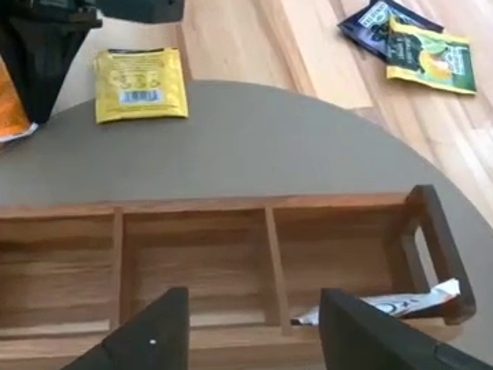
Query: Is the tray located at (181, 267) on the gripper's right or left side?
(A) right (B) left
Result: (B)
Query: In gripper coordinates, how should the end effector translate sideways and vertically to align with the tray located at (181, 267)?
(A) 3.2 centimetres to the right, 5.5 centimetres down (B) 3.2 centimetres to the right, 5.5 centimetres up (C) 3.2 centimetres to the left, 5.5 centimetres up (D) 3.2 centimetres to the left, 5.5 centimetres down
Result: (D)
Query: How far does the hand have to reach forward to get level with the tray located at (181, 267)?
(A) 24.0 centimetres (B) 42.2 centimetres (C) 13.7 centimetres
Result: (C)
